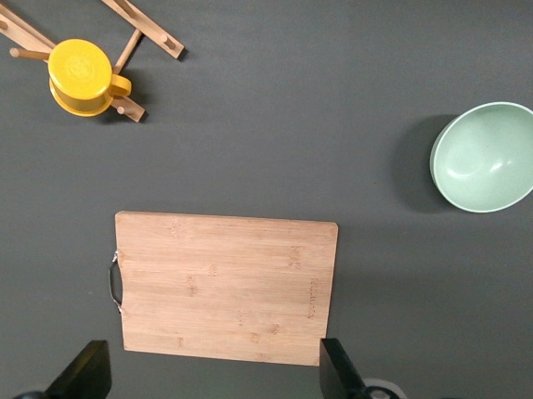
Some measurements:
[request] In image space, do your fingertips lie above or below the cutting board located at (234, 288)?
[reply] below
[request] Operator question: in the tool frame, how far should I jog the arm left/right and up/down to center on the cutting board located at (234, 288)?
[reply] 0.003 metres to the right and 0.068 metres down
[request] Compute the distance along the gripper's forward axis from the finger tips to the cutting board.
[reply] ~0.390 metres
